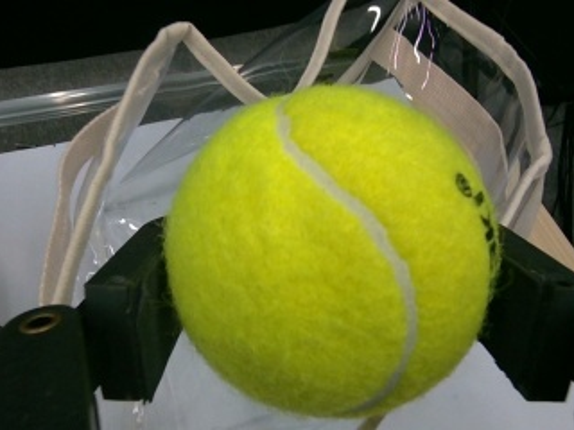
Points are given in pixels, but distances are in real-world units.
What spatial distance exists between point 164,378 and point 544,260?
0.913 feet

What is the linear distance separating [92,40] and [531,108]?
125.5 centimetres

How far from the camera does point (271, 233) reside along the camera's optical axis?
0.056m

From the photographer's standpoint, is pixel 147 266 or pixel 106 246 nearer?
pixel 147 266

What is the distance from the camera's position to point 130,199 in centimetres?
35.0

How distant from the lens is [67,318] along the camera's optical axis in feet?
0.209

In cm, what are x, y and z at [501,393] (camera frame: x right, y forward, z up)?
(17.1, 30.9, -14.2)

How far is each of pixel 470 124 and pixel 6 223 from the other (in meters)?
0.374

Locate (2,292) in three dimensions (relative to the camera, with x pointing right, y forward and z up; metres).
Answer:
(-0.221, 0.301, -0.061)

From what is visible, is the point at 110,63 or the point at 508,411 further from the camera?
the point at 110,63

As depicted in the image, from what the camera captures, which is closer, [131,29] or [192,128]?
[192,128]

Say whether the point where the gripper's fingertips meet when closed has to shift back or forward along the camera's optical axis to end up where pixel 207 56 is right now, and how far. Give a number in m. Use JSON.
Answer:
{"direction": "forward", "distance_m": 0.082}

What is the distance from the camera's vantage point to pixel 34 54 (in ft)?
3.627

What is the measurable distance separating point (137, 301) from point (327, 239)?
0.037 metres

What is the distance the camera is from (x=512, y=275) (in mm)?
77

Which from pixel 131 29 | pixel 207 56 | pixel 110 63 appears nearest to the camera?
pixel 207 56

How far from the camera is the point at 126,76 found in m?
1.222

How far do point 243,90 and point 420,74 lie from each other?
150 mm

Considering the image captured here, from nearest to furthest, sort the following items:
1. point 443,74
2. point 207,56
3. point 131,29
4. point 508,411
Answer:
point 207,56 < point 443,74 < point 508,411 < point 131,29

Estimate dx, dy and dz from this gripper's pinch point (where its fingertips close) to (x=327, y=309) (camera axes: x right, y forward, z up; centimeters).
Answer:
(-0.3, -5.6, -0.7)

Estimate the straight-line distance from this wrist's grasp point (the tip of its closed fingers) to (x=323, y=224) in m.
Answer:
0.058

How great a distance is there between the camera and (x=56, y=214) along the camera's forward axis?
6.07 inches

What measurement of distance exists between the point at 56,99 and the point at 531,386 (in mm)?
1368

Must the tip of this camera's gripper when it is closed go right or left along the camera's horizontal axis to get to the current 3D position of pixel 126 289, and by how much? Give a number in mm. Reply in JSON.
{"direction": "left", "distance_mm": 37}

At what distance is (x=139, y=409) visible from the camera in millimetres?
276

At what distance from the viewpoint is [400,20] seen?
0.278 metres

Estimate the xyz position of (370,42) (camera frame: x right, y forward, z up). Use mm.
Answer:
(63, 294, 131)
